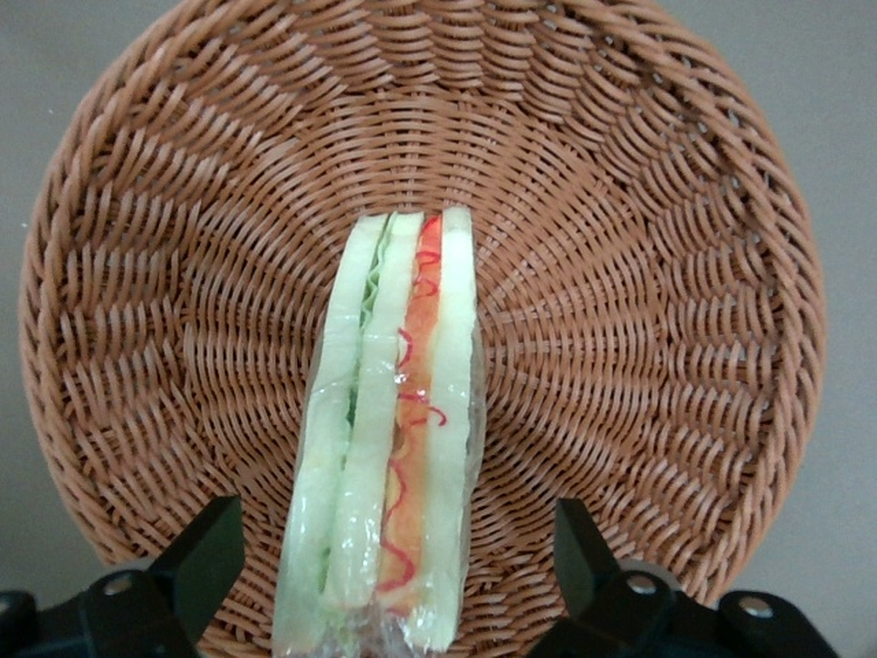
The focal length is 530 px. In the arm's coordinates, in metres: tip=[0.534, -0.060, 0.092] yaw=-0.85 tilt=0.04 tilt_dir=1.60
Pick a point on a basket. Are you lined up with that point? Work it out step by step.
Basket: pixel (658, 247)
Going straight down, the gripper lands at: (402, 506)
Offset right in the picture ≈ 0.102 m
Offset up in the picture ≈ 0.080 m
Picture right, in the arm's axes = (cos(yaw), sin(yaw)) = (cos(-0.85), sin(-0.85)) = (0.660, -0.751)
Picture up, in the arm's axes = (-sin(yaw), cos(yaw)) = (0.751, 0.660)
Move = offset right × picture right + offset up × picture up = 0.102 × (0.660, -0.751) + 0.080 × (0.751, 0.660) = (0.127, -0.024) m
New position = tip + move = (0.534, -0.060) + (0.127, -0.024) = (0.661, -0.084) m
Distance to move = √(0.127² + (-0.024)²) = 0.129 m
Lined up (within 0.02 m)? 0.129 ≥ 0.02, so no
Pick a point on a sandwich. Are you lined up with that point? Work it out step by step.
Sandwich: pixel (391, 439)
Going straight down, the gripper lands at: (402, 506)
Offset right in the picture ≈ -0.002 m
Offset up in the picture ≈ 0.025 m
Picture right, in the arm's axes = (cos(yaw), sin(yaw)) = (cos(-0.85), sin(-0.85)) = (0.660, -0.751)
Picture up, in the arm's axes = (-sin(yaw), cos(yaw)) = (0.751, 0.660)
Move = offset right × picture right + offset up × picture up = -0.002 × (0.660, -0.751) + 0.025 × (0.751, 0.660) = (0.017, 0.018) m
New position = tip + move = (0.534, -0.060) + (0.017, 0.018) = (0.551, -0.042) m
Distance to move = √(0.017² + 0.018²) = 0.025 m
Lined up (within 0.02 m)? 0.025 ≥ 0.02, so no
